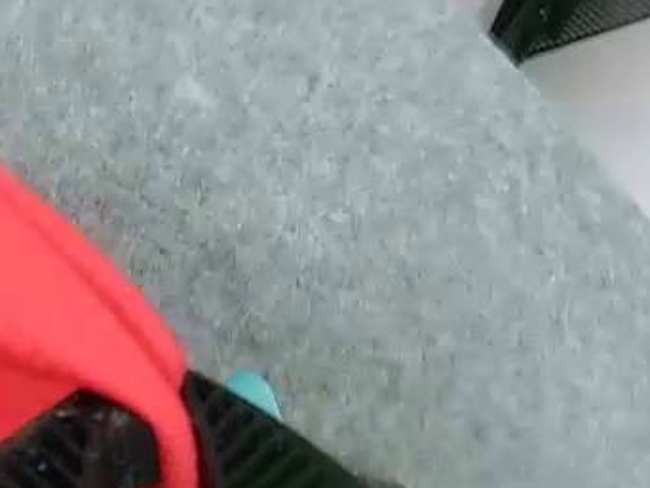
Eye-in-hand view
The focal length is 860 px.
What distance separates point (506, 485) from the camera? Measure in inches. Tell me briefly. About 13.6 inches from the camera.
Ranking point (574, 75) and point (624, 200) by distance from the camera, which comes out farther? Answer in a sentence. I'd go with point (574, 75).
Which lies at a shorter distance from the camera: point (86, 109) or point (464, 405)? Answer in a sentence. It's point (86, 109).
